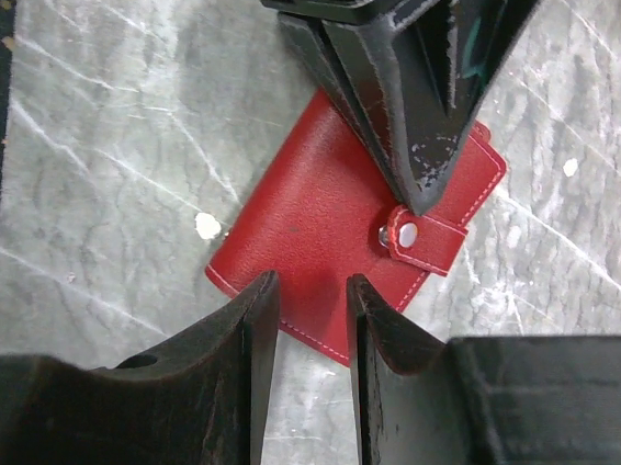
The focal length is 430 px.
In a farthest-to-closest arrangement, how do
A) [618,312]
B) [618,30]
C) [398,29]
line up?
[618,312], [618,30], [398,29]

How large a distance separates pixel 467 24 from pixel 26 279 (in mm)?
175

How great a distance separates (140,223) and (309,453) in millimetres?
129

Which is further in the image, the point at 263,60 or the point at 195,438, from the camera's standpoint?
the point at 263,60

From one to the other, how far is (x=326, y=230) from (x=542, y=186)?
0.338 feet

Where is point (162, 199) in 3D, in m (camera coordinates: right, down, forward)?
(-0.056, -0.013, 0.165)

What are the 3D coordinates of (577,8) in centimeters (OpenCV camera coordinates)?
(11.0, -9.3, 17.1)

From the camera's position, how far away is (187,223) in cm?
16.8

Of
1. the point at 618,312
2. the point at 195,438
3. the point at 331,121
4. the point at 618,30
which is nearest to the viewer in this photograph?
the point at 195,438

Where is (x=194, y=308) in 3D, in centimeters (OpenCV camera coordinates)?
(-4.7, 3.1, 17.7)

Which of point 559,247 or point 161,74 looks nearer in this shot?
point 161,74

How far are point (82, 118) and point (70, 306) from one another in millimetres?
71

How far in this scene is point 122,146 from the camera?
159 millimetres

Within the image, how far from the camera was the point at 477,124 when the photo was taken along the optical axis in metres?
0.171

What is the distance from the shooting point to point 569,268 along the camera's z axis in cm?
19.9

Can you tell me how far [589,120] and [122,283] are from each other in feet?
0.684

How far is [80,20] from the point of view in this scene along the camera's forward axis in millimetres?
148

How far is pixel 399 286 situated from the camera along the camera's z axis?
0.173 metres

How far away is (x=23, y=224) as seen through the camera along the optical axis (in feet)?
0.526

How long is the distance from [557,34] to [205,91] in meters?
0.145

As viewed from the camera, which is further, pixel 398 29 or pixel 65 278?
pixel 65 278

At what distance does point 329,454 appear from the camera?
0.202m

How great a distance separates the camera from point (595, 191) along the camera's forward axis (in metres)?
0.192
